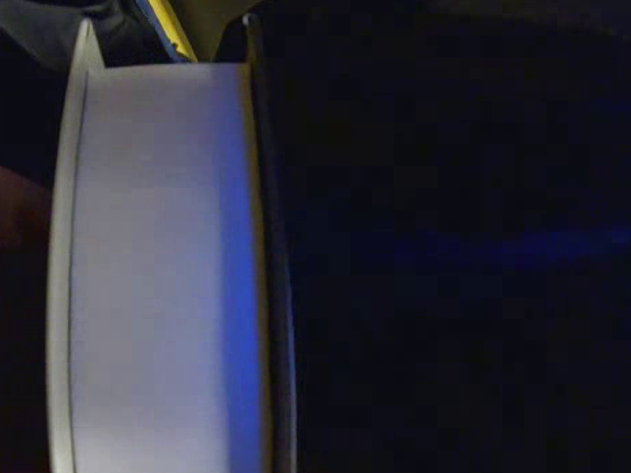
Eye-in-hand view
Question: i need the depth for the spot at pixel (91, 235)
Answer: 65 millimeters or so.

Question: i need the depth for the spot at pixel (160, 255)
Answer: 67 millimeters or so.

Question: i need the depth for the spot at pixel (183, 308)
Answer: 66 millimeters or so.

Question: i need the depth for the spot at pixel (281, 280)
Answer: 69 millimeters or so.

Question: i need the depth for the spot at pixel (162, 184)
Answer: 69 millimeters or so.

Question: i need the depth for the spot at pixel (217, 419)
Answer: 64 millimeters or so.

